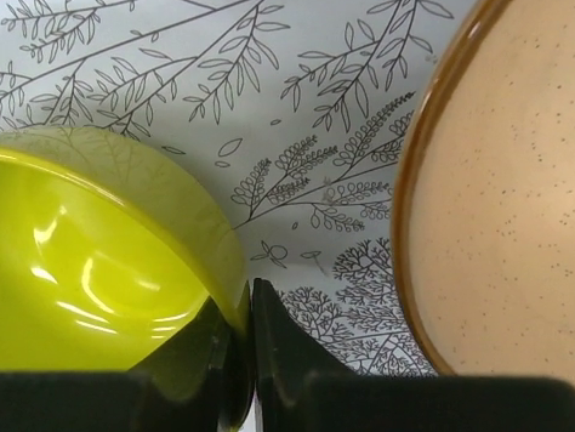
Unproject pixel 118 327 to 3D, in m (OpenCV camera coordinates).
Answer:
(-0.062, 0.041, 0.170)

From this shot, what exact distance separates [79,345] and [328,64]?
0.13 meters

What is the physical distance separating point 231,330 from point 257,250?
0.173 ft

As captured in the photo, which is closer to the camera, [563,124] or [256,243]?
[563,124]

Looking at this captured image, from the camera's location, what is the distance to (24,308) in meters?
0.16

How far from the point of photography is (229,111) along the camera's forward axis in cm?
13.7

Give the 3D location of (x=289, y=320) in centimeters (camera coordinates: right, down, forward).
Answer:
(0.0, 2.3, 10.6)

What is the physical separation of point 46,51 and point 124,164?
5.7 centimetres

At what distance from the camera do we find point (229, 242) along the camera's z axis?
125 millimetres

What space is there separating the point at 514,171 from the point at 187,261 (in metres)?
0.08

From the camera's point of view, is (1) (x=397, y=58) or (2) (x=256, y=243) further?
(2) (x=256, y=243)

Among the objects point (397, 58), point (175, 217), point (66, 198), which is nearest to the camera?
point (175, 217)

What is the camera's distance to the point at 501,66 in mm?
109

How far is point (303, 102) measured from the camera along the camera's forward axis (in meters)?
0.13

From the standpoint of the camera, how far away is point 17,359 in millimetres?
154

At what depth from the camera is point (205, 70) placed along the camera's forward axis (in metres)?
0.13

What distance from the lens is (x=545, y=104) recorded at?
0.12 meters
